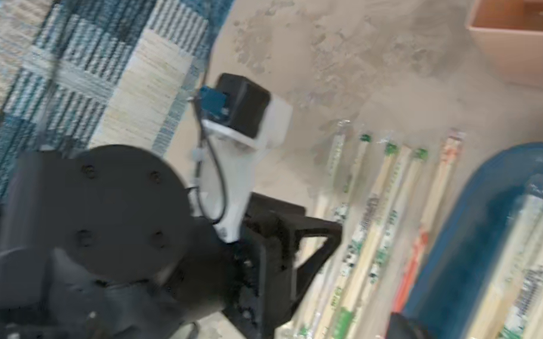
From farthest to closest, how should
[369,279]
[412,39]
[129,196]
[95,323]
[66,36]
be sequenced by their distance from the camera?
[66,36]
[412,39]
[369,279]
[129,196]
[95,323]

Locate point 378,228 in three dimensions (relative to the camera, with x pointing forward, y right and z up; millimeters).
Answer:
(407, 102, -51)

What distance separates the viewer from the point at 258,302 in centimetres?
24.6

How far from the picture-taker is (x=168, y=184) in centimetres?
16.9

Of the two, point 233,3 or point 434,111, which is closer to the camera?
point 434,111

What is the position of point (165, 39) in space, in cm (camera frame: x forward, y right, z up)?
(70.1, -19.4, 22.2)

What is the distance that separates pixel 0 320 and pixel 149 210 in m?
0.075

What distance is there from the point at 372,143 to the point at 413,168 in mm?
53

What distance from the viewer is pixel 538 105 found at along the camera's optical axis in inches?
13.41

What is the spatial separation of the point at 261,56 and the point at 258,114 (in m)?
0.369

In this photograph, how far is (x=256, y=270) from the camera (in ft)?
0.810

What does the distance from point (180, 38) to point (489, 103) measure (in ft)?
1.750

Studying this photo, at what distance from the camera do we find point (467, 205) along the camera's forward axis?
0.296 m

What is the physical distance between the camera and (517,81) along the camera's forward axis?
1.136 ft

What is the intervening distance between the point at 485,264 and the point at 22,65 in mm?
633

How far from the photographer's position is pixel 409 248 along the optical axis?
38.7cm

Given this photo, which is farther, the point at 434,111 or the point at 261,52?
the point at 261,52

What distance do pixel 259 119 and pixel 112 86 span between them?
505 mm

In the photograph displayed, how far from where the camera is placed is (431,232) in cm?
37.6

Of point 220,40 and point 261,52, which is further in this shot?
point 220,40

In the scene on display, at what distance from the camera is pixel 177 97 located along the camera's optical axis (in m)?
0.751

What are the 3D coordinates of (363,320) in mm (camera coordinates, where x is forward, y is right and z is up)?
(394, 83, -126)

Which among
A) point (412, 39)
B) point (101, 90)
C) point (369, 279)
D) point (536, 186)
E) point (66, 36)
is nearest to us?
point (536, 186)
